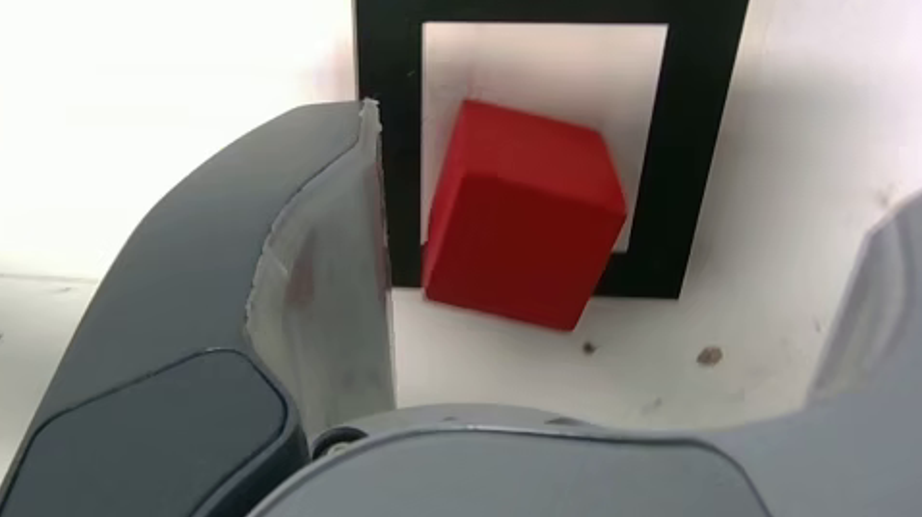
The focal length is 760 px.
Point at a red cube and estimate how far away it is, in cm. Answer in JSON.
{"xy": [531, 207], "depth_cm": 17.4}
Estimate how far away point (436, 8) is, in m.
0.192
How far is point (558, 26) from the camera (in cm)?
19.1
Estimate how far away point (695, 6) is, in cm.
18.5
